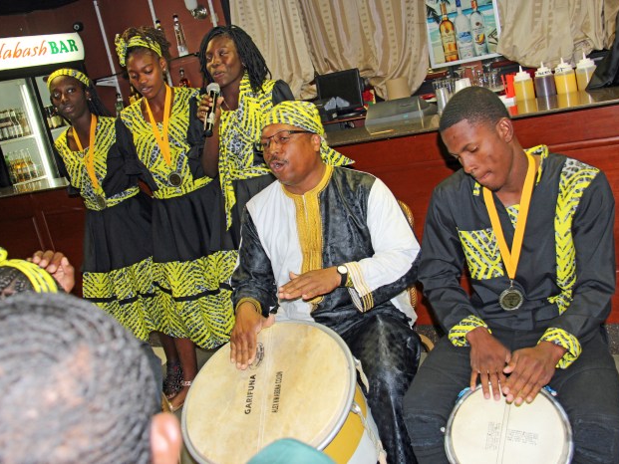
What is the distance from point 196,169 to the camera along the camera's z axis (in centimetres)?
325

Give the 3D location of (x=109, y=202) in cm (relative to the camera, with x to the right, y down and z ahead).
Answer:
(-116, -17, 347)

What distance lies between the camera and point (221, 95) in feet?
10.3

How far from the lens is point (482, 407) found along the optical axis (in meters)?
1.78

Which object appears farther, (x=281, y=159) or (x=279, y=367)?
(x=281, y=159)

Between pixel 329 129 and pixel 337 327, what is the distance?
2.88 m

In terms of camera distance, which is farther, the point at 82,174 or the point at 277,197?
the point at 82,174

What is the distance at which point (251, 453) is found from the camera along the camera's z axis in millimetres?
1722

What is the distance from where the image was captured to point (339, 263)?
2494mm

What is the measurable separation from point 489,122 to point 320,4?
16.1 feet

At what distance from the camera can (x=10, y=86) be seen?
7246 millimetres

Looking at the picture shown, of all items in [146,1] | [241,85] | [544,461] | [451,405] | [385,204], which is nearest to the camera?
[544,461]

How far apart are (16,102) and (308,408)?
22.6 feet

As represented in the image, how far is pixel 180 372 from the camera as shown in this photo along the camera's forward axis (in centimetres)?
363

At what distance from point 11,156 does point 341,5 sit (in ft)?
13.8

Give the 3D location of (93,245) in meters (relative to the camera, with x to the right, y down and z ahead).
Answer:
(-1.27, 0.08, 3.54)

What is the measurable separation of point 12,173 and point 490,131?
6.32m

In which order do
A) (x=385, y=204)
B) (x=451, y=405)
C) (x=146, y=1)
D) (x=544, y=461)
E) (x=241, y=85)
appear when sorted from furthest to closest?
(x=146, y=1) → (x=241, y=85) → (x=385, y=204) → (x=451, y=405) → (x=544, y=461)

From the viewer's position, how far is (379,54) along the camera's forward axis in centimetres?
644

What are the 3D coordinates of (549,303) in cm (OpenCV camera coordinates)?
(86, 25, 219)

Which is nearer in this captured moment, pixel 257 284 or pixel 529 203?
pixel 529 203

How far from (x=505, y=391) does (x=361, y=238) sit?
915mm

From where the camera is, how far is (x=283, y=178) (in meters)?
2.49
